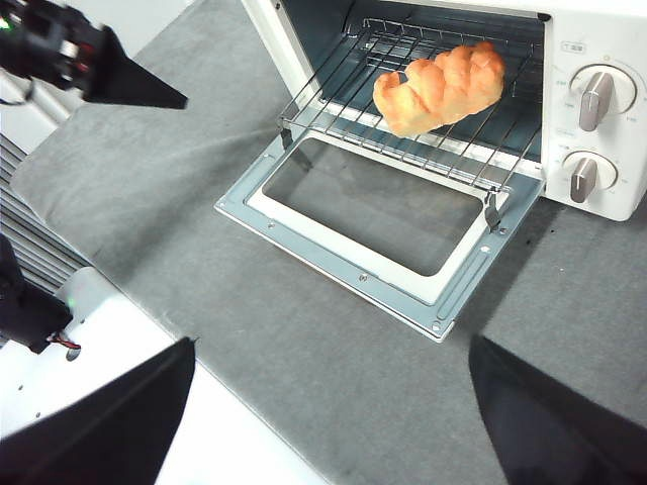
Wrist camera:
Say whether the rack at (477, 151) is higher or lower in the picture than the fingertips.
higher
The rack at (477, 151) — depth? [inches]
16.0 in
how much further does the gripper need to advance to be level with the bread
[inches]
11.1 in
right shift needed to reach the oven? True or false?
true
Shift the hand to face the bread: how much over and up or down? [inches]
right 3.8 in, up 2.2 in
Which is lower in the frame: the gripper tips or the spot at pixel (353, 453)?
the spot at pixel (353, 453)
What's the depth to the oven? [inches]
18.1 in
